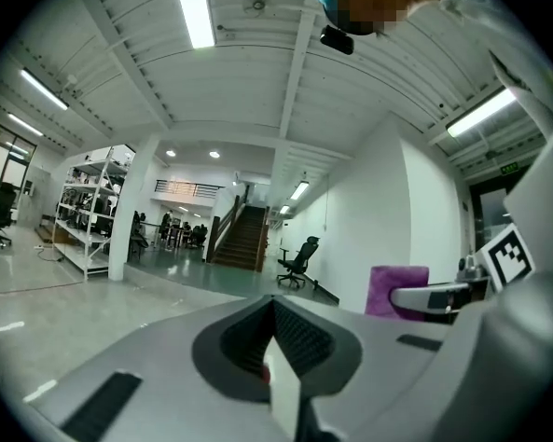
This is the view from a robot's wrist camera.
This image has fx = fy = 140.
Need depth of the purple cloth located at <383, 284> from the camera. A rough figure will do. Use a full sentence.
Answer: Along the camera's viewing axis, the purple cloth located at <383, 284> is 15 cm out.
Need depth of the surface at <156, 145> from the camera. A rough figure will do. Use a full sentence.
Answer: Along the camera's viewing axis, the surface at <156, 145> is 197 cm out.
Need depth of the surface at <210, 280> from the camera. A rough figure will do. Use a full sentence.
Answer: Along the camera's viewing axis, the surface at <210, 280> is 212 cm out.
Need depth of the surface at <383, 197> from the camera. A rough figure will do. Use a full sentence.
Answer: Along the camera's viewing axis, the surface at <383, 197> is 139 cm out.
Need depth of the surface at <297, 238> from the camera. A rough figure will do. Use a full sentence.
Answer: Along the camera's viewing axis, the surface at <297, 238> is 469 cm out.
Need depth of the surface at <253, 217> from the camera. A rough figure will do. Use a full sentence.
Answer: Along the camera's viewing axis, the surface at <253, 217> is 481 cm out.
